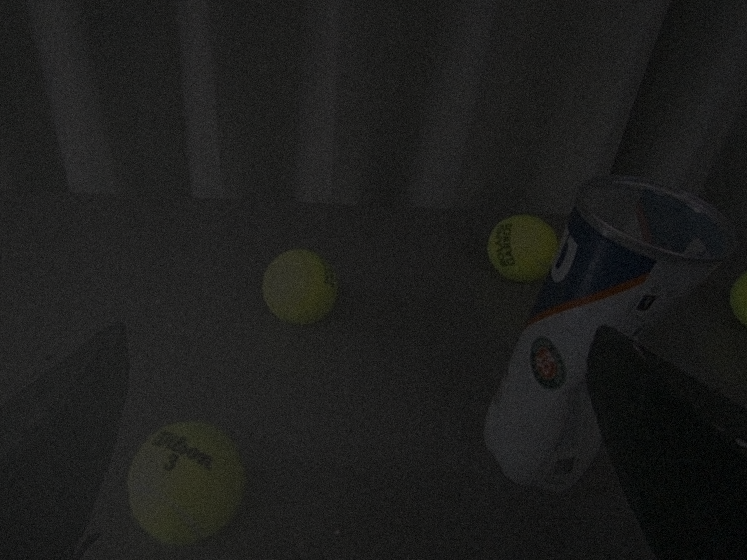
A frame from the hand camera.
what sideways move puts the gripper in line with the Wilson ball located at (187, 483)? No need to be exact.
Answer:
3 in left
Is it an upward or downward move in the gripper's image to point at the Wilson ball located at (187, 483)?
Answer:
down
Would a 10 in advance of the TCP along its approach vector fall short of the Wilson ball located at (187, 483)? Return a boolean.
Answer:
false
